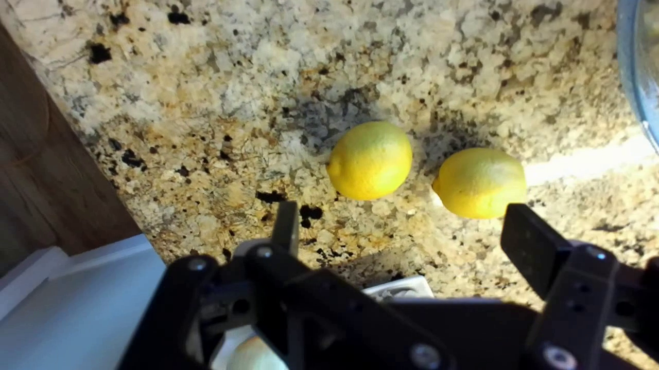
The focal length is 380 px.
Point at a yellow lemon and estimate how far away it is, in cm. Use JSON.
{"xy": [369, 165], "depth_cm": 27.7}
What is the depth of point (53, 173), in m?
1.493
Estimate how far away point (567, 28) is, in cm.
28.2
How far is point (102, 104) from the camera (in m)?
0.336
